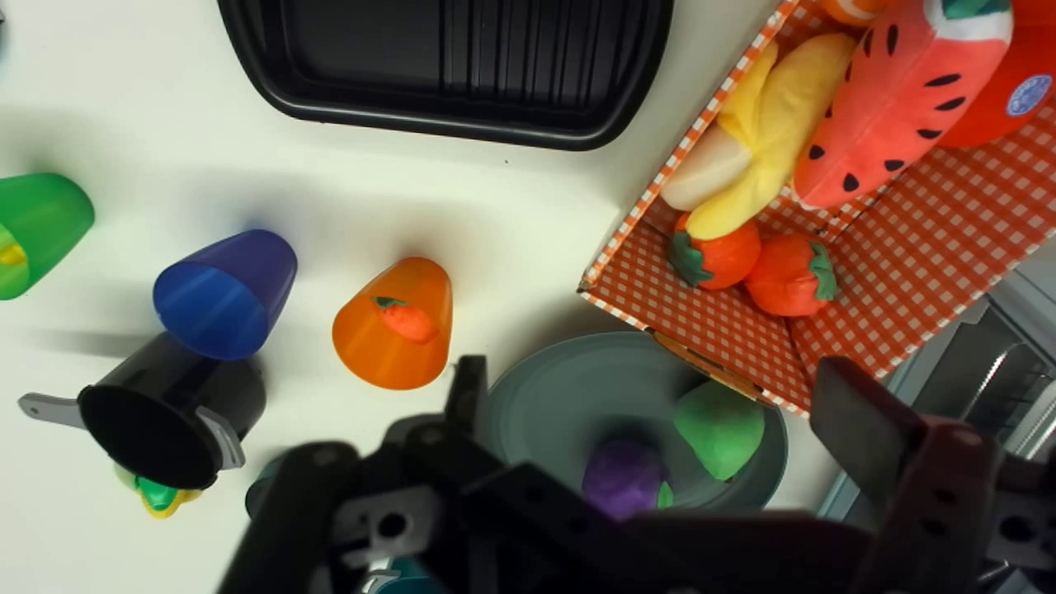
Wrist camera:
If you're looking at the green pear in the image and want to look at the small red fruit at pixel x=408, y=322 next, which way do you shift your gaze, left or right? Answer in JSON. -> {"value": "left"}
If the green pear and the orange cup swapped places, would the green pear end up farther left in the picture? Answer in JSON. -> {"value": "yes"}
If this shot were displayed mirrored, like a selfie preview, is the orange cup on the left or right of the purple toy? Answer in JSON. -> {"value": "right"}
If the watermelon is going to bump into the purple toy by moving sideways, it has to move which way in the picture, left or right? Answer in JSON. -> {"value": "left"}
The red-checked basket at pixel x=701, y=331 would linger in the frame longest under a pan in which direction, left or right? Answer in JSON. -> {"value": "right"}
